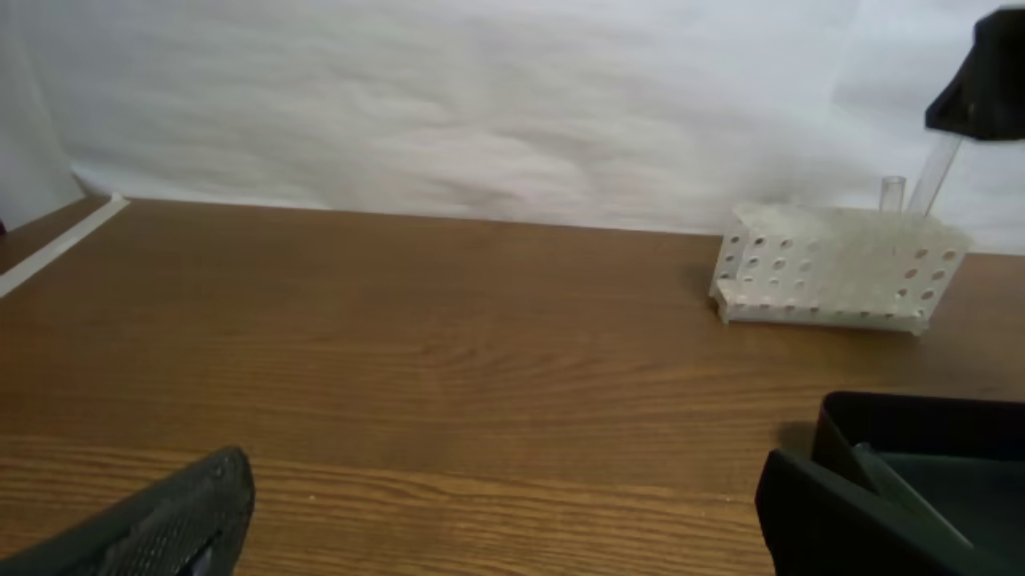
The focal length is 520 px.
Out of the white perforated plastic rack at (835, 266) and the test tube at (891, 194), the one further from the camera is the test tube.
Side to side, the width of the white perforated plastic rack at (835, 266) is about 4.1 in.
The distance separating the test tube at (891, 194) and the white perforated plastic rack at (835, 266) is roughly 9.1 in.
